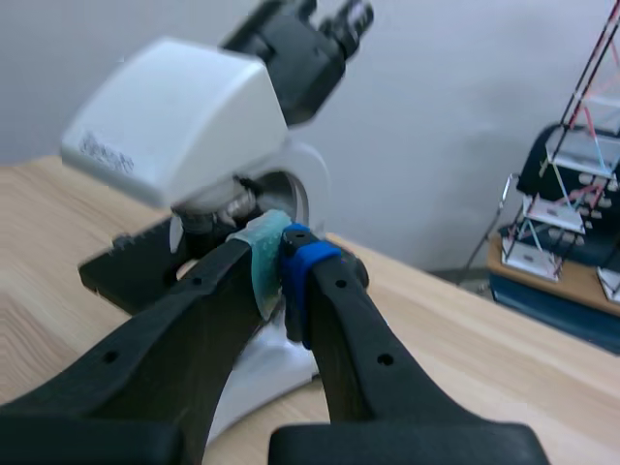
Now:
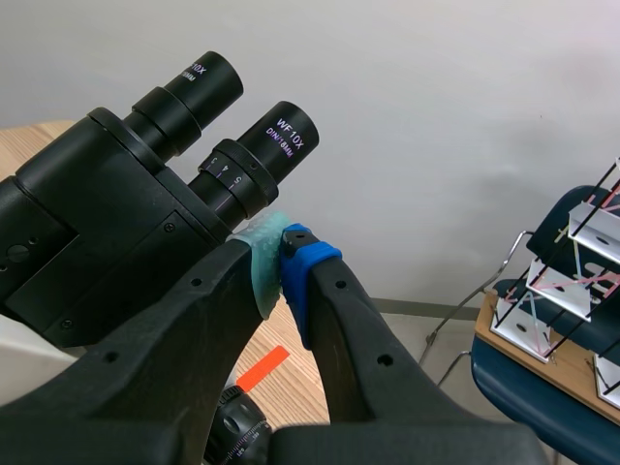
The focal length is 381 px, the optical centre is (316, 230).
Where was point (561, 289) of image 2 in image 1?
[554, 213]
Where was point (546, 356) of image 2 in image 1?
[555, 275]
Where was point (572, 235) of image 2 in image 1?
[551, 160]
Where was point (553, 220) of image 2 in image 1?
[533, 159]
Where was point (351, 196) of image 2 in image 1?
[352, 177]
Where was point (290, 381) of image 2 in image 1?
hidden
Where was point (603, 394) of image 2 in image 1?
[612, 298]
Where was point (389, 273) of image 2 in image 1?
[399, 246]
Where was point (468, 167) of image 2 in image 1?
[450, 131]
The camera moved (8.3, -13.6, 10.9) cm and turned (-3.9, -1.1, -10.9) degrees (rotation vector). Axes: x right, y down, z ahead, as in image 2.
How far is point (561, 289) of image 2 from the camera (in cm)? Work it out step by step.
Same point in image 1: (554, 213)
Lens distortion: small
With the camera's turn undone = (554, 213) rotated by (3.9, 1.1, 10.9) degrees = (566, 233)
Disparity in y = 233 − 289 = -56 px
Pixels from centre = 233 − 230 = 3 px
Depth = (focal length × move down − pixels from centre × move ahead) ÷ disparity = (381 × (-13.6) − 3 × 10.9) ÷ (-56) = (-5181.6 − 32.7) ÷ (-56) = -5214.3 ÷ (-56) = 93.1 cm
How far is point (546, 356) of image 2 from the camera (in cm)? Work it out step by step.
Same point in image 1: (555, 275)
Lens distortion: small
With the camera's turn undone = (555, 275) rotated by (3.9, 1.1, 10.9) degrees = (552, 294)
Disparity in y = 294 − 356 = -62 px
Pixels from centre = 294 − 230 = 64 px
Depth = (focal length × move down − pixels from centre × move ahead) ÷ disparity = (381 × (-13.6) − 64 × 10.9) ÷ (-62) = (-5181.6 − 697.6) ÷ (-62) = -5879.2 ÷ (-62) = 94.8 cm
